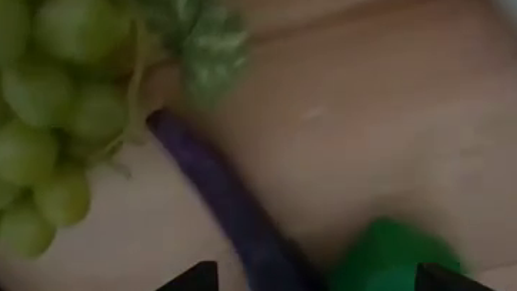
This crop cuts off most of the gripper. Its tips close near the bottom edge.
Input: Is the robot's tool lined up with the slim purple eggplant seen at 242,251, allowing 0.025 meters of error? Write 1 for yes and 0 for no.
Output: 0
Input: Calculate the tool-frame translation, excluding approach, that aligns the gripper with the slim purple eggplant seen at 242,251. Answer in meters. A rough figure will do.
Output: left: 0.03 and down: 0.04
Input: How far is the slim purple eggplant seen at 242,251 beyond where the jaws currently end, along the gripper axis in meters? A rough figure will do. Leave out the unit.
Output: 0.09
